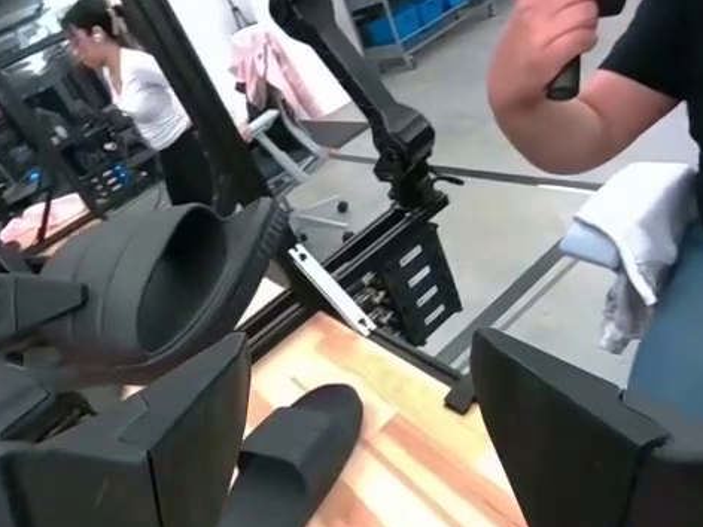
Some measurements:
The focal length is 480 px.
Question: Could you figure out which of point (x=538, y=206) and point (x=309, y=511) is farther away?
Answer: point (x=538, y=206)

Question: what's the real distance point (x=538, y=206) to point (x=105, y=313)
Report lengths in feet.
Answer: approximately 7.5 ft

Question: What's the camera depth reading for point (x=520, y=307)? Report lengths in feet.
Answer: approximately 5.9 ft

